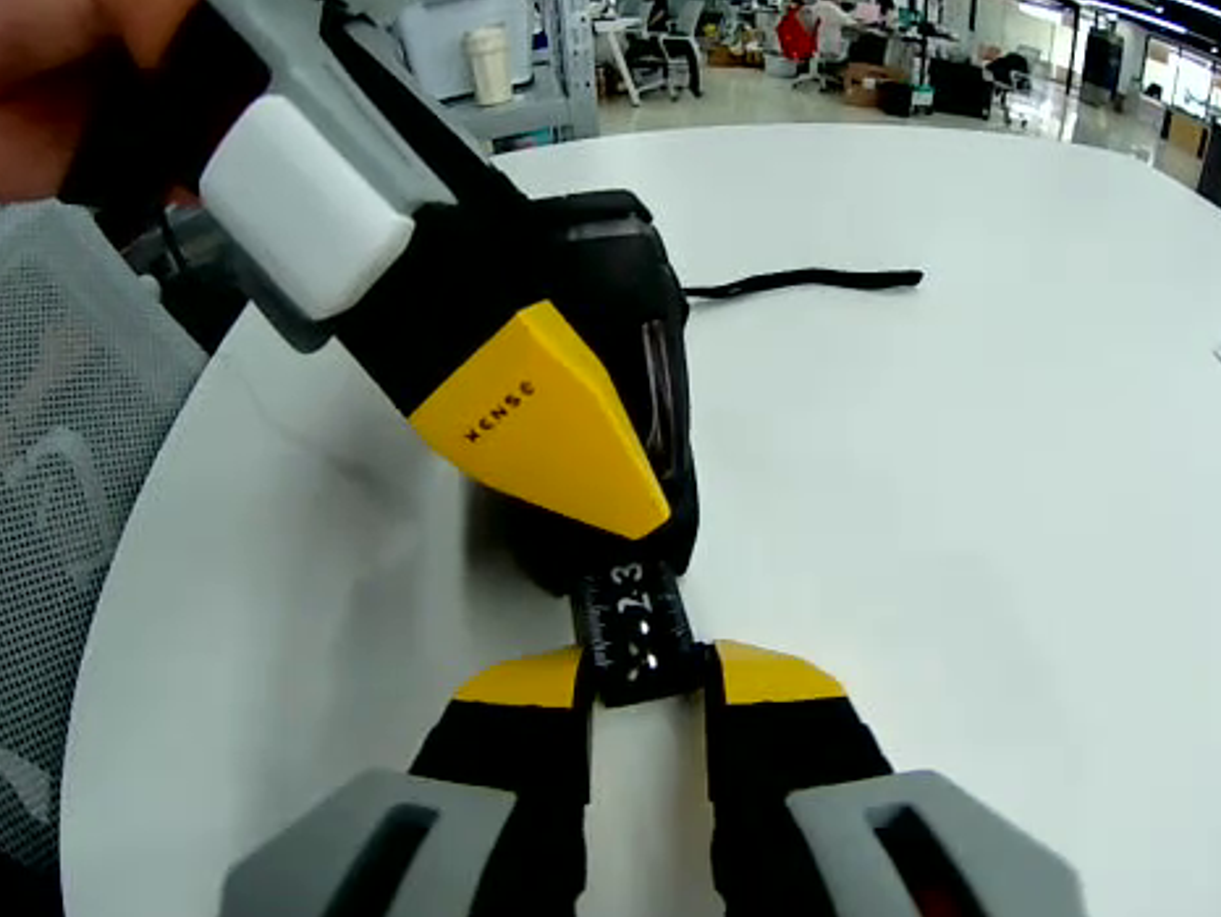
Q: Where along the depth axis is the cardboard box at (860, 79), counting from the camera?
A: About 374.0 centimetres from the camera.
